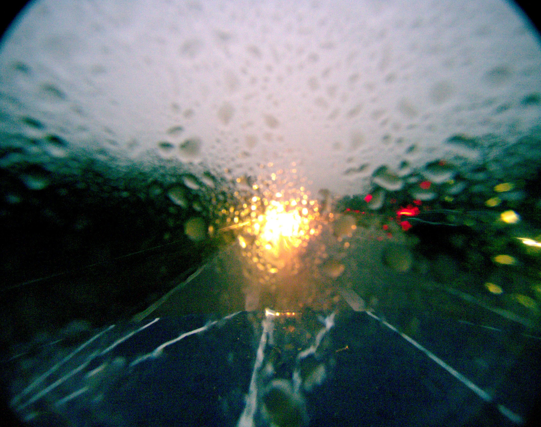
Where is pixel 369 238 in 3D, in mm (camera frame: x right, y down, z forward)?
(5825, 1359, 11247)

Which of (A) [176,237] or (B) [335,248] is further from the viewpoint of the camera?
(A) [176,237]

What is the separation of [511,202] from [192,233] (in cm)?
4888

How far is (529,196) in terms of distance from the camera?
25.8 meters

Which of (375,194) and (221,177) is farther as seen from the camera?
(375,194)

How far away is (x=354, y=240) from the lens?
10670 mm

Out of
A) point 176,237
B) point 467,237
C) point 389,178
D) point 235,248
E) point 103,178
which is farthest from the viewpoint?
point 389,178

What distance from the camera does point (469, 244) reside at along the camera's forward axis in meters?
6.46

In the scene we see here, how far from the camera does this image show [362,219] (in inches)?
871

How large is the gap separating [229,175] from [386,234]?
1941 inches

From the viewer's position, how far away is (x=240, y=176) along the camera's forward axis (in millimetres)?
60427

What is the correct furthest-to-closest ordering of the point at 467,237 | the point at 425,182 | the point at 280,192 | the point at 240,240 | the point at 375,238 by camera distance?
the point at 425,182 > the point at 240,240 > the point at 375,238 > the point at 467,237 > the point at 280,192

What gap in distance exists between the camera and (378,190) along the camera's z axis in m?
62.3

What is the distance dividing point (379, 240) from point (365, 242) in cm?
101

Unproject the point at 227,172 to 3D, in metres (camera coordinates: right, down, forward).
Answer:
(-12.49, -12.11, 53.95)

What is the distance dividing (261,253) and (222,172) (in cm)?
4960

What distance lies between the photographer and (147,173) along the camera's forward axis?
1880cm

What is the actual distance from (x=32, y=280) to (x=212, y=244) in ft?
22.4

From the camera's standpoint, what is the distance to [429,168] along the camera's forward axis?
4418 centimetres

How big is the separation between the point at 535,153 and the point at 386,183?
27.2 metres

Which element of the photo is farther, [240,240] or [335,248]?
[240,240]

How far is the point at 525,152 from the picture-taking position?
38422 millimetres

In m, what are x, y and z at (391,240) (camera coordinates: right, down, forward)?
(6.10, 1.27, 9.68)
